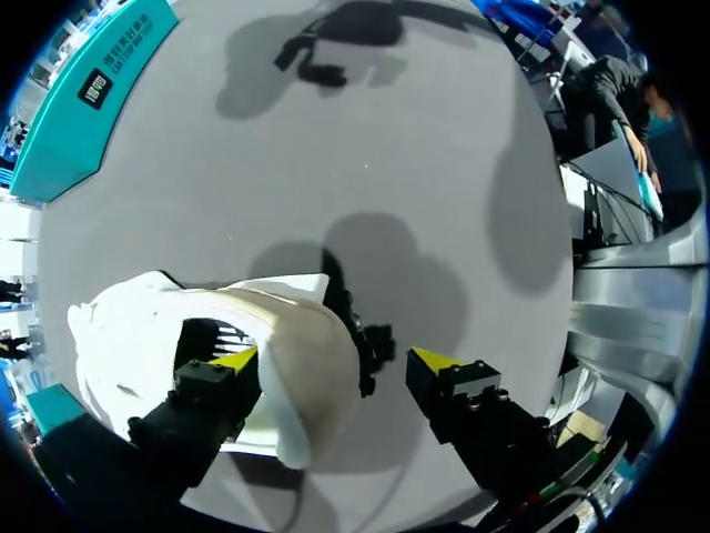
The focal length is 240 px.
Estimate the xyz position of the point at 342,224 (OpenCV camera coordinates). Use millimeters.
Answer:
(-4, -30, 173)

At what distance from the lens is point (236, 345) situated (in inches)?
5.16

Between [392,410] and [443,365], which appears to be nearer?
[443,365]

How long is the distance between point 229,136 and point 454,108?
0.718ft

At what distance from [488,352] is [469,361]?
0.071 feet

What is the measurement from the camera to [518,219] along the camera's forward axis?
0.590 feet

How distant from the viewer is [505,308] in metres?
0.178

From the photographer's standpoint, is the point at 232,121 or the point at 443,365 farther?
the point at 232,121

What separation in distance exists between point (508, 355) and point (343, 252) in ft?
0.616

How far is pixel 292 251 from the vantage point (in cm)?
17.1

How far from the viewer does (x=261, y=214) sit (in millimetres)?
171

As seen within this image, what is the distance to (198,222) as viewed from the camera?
0.552 ft

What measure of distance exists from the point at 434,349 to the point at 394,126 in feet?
0.631

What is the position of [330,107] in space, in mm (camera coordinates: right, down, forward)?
(-15, -141, 175)

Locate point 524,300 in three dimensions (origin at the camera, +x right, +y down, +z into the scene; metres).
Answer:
(0.172, 0.034, 0.179)

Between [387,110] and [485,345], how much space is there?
0.752 feet

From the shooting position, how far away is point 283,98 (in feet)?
0.567

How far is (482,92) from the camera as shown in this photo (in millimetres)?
181

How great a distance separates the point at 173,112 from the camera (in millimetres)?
167
